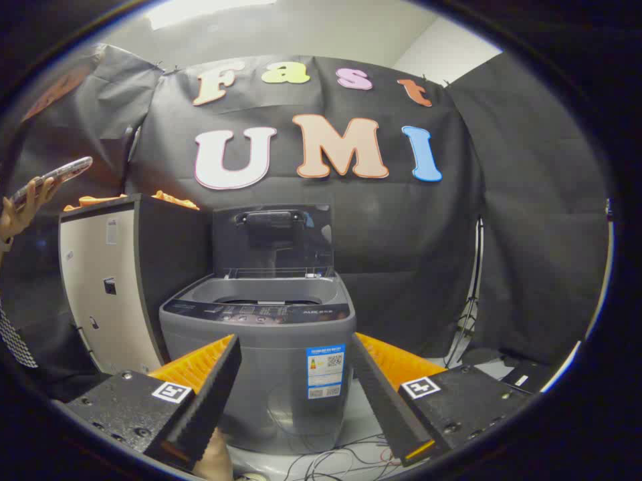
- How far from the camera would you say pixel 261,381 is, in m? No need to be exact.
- Its depth is about 0.26 m.
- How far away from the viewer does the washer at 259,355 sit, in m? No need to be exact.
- I'd say 0.26 m.
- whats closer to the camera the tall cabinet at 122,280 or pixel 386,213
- It looks like the tall cabinet at 122,280 is nearer.
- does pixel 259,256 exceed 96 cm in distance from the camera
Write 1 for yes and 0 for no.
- 0
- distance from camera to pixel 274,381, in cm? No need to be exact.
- Somewhere near 26 cm.
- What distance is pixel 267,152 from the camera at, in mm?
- Close to 685 mm.
